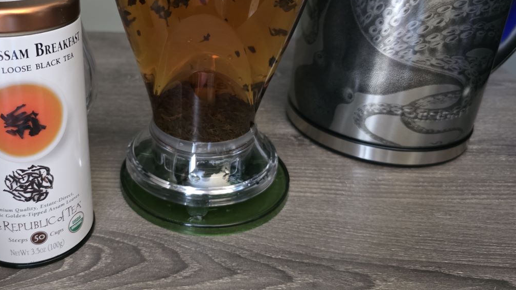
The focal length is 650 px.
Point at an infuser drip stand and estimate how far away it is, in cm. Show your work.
Pixel: (202, 167)
Edges: (126, 164), (276, 170)
Span in pixels = √((276 - 126)² + (170 - 164)²) = 150 px
Physical span ≈ 9.8 cm
Depth = focal length · physical span / span in pixels = 650 · 9.8 / 150 = 42.5 cm
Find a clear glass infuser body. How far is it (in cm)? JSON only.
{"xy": [199, 53], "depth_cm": 40.4}
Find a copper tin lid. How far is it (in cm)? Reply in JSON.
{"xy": [6, 6], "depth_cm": 31.1}
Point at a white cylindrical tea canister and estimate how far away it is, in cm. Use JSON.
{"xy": [18, 114], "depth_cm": 32.9}
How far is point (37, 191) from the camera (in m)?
0.348
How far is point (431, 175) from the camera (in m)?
0.469
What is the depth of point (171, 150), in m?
0.432
